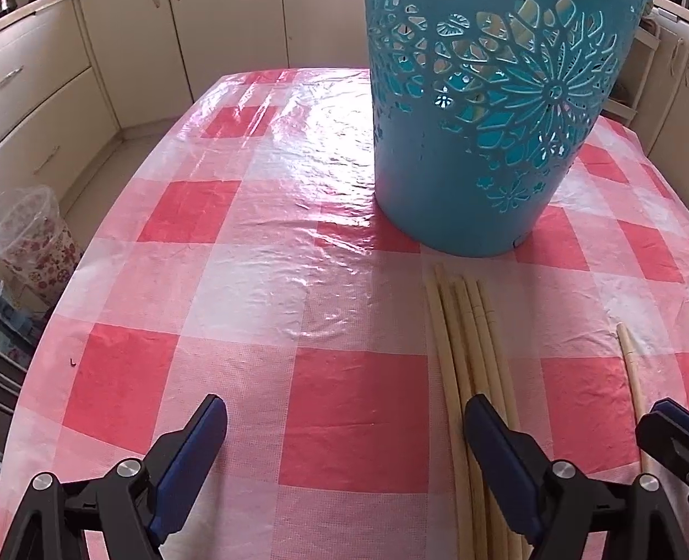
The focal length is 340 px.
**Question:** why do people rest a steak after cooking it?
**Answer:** so it keeps its juices

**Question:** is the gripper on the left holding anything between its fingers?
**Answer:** no, nothing between them

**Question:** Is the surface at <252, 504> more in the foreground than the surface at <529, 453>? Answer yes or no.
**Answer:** no

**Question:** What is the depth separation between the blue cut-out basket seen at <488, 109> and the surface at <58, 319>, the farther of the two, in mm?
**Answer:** 38 millimetres

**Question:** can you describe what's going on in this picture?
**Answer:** a table with a red and white checked plastic cover stands in a room with pale cabinets. on it are a blue container with a cut-out flower pattern and some thin wooden sticks, most of them lying side by side. dark gripper fingers reach in from the bottom of the view.

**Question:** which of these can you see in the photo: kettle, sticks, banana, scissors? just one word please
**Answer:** sticks

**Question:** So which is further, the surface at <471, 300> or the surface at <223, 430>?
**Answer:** the surface at <471, 300>

